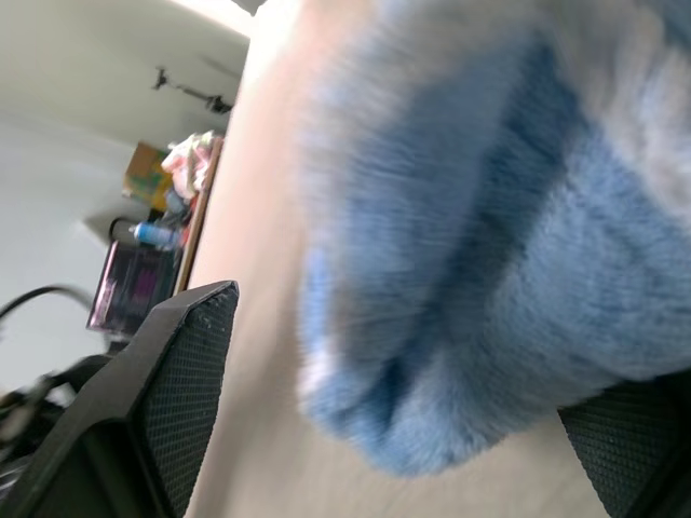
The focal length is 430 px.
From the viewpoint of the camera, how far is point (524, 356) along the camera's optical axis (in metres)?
0.060

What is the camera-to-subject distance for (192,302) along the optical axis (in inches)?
3.12

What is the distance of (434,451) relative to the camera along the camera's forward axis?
66 millimetres

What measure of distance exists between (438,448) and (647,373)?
0.031 m

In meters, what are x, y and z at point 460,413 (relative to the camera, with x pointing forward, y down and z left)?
(0.065, 0.024, -0.018)

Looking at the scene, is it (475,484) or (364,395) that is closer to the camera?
(364,395)

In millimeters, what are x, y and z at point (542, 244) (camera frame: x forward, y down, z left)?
(57, -2, -27)

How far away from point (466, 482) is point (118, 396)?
0.094 meters

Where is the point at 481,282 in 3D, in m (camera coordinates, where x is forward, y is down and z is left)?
(0.062, 0.003, -0.020)

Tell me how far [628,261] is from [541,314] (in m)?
0.012

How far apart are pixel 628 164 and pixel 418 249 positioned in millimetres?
28

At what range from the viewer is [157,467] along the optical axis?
0.061 metres

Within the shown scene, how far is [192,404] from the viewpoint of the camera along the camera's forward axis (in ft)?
0.241

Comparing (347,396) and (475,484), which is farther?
(475,484)

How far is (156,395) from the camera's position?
6.1 centimetres

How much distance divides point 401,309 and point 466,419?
0.066 ft

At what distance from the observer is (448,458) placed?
6.6cm

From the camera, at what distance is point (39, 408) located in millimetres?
246

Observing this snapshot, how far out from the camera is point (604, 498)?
0.068m
